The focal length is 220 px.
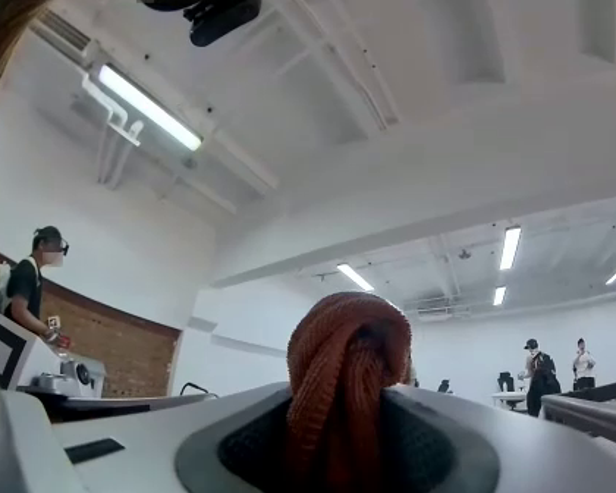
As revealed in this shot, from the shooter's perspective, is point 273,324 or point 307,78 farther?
point 273,324

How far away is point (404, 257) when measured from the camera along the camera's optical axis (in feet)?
13.656

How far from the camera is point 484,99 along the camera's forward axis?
5.068 feet

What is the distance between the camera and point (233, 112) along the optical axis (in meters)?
2.427

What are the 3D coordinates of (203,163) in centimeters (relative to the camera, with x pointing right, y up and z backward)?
(-150.6, 119.5, -304.7)

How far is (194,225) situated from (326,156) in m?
2.484

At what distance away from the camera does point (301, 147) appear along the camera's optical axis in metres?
2.728

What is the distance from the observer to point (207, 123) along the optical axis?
249.9cm

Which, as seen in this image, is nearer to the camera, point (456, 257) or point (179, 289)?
point (179, 289)

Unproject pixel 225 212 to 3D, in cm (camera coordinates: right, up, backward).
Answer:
(-141.9, 60.0, -377.2)

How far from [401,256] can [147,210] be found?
4.487 m

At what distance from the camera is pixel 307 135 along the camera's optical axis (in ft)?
8.452

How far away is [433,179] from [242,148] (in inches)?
93.28

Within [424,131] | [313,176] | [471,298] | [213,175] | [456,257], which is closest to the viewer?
[424,131]

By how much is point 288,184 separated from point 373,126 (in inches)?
50.59

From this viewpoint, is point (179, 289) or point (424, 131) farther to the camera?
point (179, 289)

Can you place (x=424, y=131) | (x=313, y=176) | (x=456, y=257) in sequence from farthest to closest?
1. (x=456, y=257)
2. (x=313, y=176)
3. (x=424, y=131)

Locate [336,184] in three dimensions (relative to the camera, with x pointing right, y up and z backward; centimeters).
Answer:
(28.8, 65.1, -227.8)

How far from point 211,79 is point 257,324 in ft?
12.622

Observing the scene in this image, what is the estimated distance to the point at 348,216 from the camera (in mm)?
1959

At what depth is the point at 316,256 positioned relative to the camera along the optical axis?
212.5 cm

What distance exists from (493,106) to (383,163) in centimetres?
118.4

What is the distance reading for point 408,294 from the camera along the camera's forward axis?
17.936 ft
